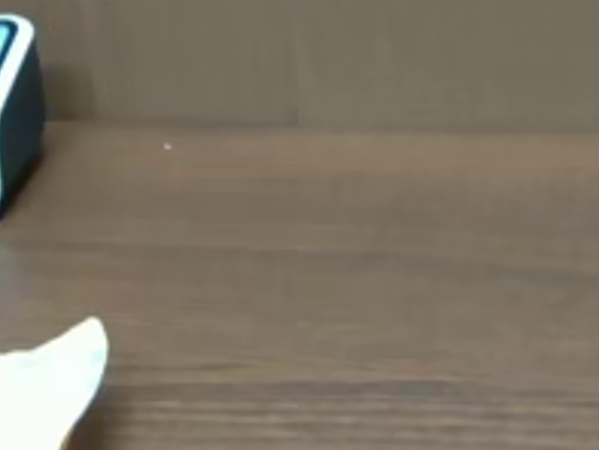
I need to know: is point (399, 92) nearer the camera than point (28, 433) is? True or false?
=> false
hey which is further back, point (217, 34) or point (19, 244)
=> point (217, 34)
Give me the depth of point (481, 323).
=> 44.3 cm
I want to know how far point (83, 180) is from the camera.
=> 60.1 cm
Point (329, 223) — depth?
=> 53.1 cm
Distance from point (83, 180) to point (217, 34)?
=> 13.0 cm
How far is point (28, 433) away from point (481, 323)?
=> 20.1 cm
